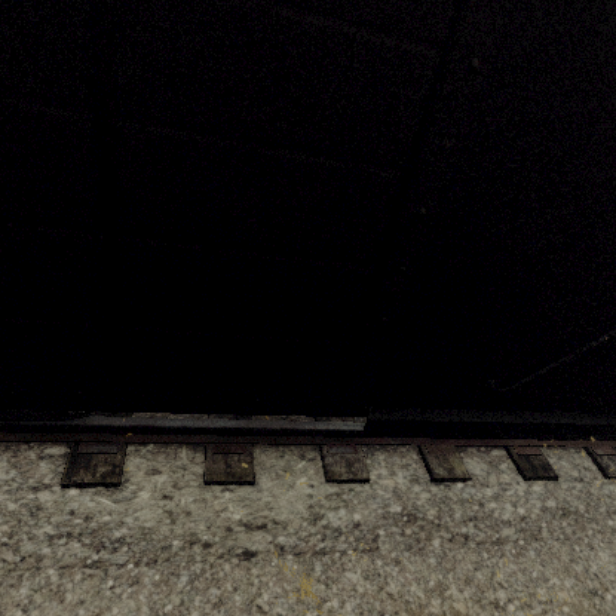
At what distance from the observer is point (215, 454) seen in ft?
13.3

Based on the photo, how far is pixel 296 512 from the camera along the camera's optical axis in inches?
150

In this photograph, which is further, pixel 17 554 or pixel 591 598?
pixel 591 598

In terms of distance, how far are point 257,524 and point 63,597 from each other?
136 cm

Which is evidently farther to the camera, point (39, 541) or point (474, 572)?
point (474, 572)

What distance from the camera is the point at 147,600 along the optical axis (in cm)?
318

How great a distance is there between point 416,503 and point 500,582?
914 mm

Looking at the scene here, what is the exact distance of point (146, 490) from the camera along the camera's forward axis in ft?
12.2

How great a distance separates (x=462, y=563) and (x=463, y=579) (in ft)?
0.48

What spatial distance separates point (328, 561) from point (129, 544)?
4.92ft

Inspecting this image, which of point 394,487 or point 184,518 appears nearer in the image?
point 184,518

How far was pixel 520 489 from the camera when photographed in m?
4.43

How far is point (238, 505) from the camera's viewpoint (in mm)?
3753

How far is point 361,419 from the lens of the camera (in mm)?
4837

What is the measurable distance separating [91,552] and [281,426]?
170 cm

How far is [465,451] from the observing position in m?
4.71

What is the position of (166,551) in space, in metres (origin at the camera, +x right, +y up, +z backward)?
(-1.02, -1.80, -3.45)

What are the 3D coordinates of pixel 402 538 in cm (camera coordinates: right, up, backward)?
(82, -196, -386)

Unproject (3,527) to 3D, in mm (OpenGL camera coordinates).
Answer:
(-2091, -1529, -3327)

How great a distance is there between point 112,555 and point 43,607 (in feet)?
1.55

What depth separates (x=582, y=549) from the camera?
413 cm
